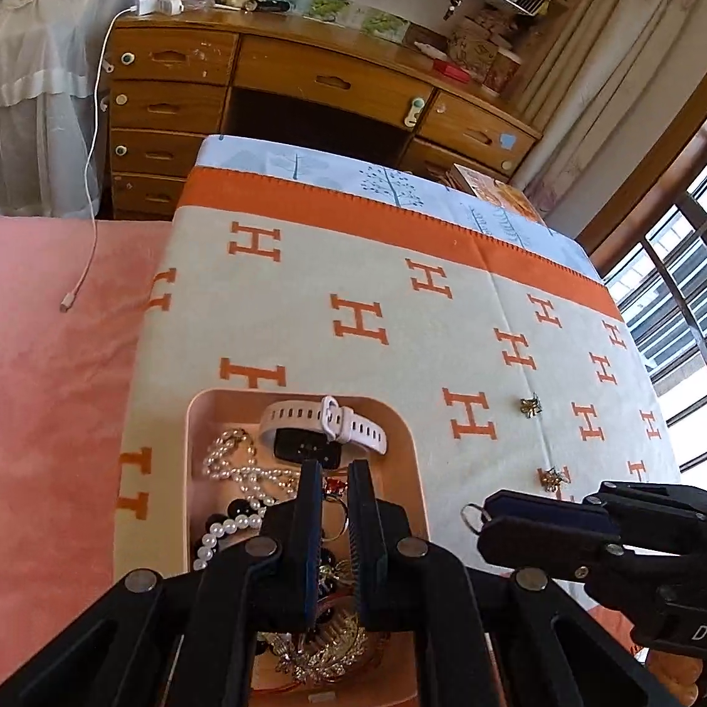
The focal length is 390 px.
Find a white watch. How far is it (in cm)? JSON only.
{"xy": [341, 424], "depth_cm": 20.2}
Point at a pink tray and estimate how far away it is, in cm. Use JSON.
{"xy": [215, 410], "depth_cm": 21.8}
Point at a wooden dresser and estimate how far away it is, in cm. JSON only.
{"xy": [180, 70], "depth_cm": 68.6}
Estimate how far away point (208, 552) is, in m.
0.18
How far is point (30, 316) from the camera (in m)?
0.35
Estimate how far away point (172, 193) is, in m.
1.02
